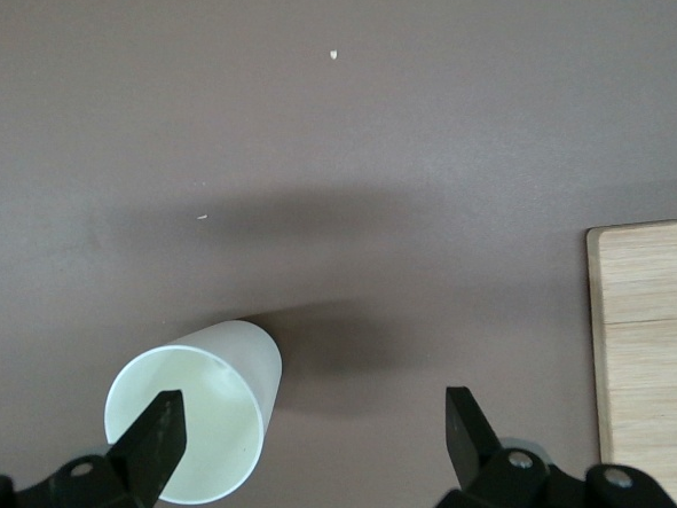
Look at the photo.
> How far do I shift left or right to line up with the cutting board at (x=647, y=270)? Report lengths in inches. Digits only. Count right as positive.
7
> Please say if the cup is on the left or right of the tool.
left
